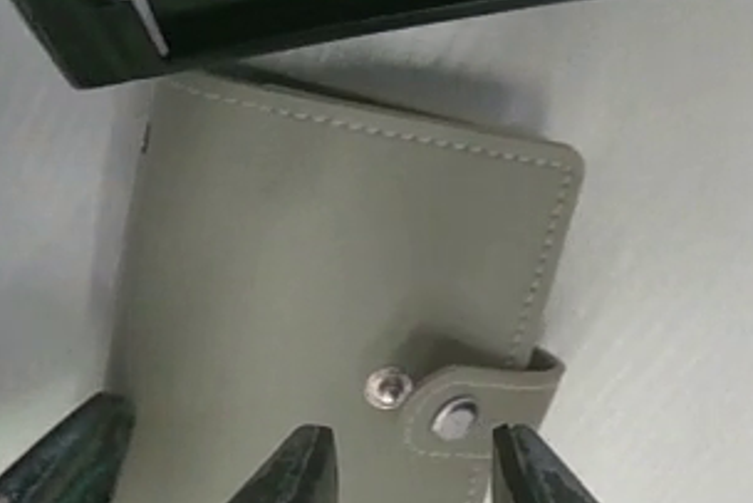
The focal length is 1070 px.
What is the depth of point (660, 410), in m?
0.24
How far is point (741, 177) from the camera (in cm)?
21.8
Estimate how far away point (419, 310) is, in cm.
20.1
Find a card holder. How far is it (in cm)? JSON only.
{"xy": [345, 221], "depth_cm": 19.2}
